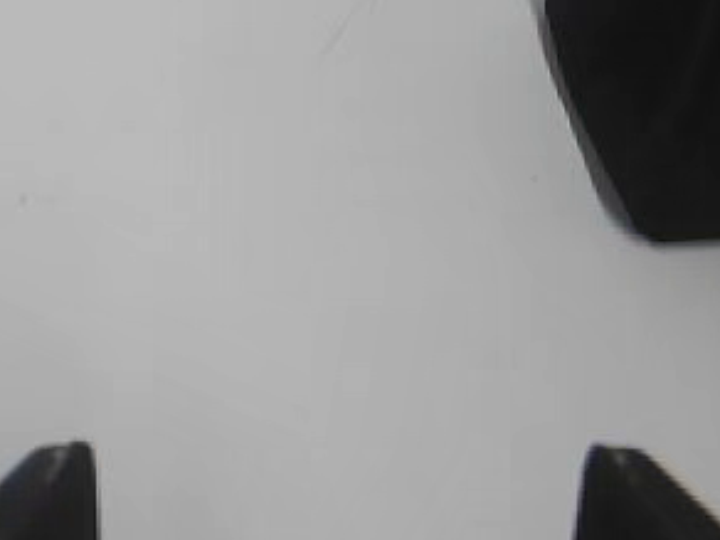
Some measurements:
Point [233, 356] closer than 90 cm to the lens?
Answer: yep
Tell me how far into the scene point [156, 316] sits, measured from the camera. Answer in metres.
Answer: 0.440 m
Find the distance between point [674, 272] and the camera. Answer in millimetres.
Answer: 475 mm
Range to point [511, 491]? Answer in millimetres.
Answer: 409 mm
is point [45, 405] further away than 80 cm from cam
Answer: nope
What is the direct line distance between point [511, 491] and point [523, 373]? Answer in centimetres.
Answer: 4.8 cm
